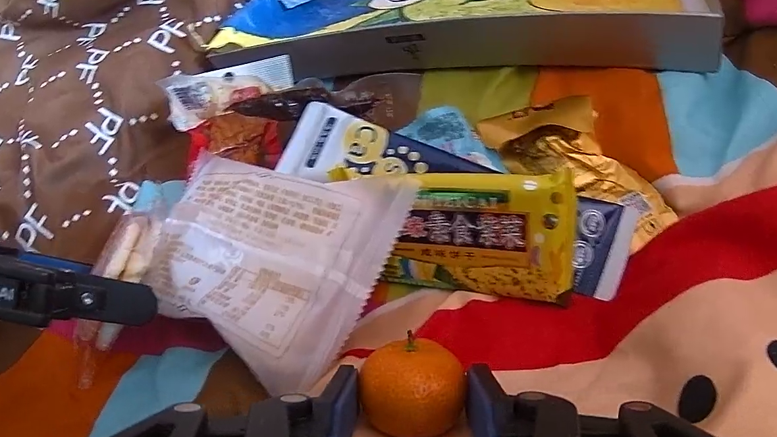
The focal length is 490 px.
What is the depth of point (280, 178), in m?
0.208
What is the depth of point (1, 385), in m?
0.180
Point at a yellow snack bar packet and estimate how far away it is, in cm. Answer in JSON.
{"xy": [496, 234], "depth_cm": 19.5}
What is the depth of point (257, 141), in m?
0.281
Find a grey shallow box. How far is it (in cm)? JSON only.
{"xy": [609, 37], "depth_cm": 22.5}
